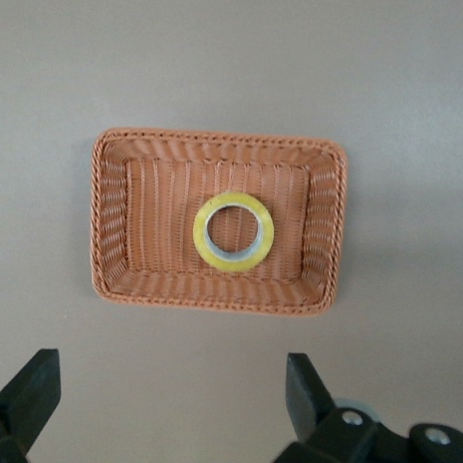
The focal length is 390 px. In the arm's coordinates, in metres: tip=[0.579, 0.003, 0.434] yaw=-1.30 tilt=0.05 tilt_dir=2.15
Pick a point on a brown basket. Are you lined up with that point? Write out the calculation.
Brown basket: at (153, 176)
Going straight down, the gripper lands at: (204, 244)
Gap right in the picture: about -0.076 m
Gap up in the picture: about 0.098 m
Picture right, in the arm's axes = (cos(yaw), sin(yaw)) = (cos(-1.30), sin(-1.30)) = (0.267, -0.964)
Picture up, in the arm's axes = (-sin(yaw), cos(yaw)) = (0.964, 0.267)
Move = gap right * picture right + gap up * picture up = -0.076 * (0.267, -0.964) + 0.098 * (0.964, 0.267) = (0.074, 0.099) m
Goal = tip + move = (0.579, 0.003) + (0.074, 0.099) = (0.653, 0.102) m
Distance to move = sqrt(0.074^2 + 0.099^2) = 0.124 m
Lined up (within 0.02 m)? 0.124 >= 0.02, so no
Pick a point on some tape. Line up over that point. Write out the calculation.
Tape: at (240, 261)
Going straight down, the gripper lands at: (204, 244)
Gap right in the picture: about 0.050 m
Gap up in the picture: about -0.024 m
Picture right, in the arm's axes = (cos(yaw), sin(yaw)) = (cos(-1.30), sin(-1.30)) = (0.267, -0.964)
Picture up, in the arm's axes = (-sin(yaw), cos(yaw)) = (0.964, 0.267)
Move = gap right * picture right + gap up * picture up = 0.050 * (0.267, -0.964) + (-0.024) * (0.964, 0.267) = (-0.010, -0.055) m
Goal = tip + move = (0.579, 0.003) + (-0.010, -0.055) = (0.569, -0.052) m
Distance to move = sqrt((-0.010)^2 + (-0.055)^2) = 0.056 m
Lined up before the move (within 0.02 m)? 0.056 >= 0.02, so no
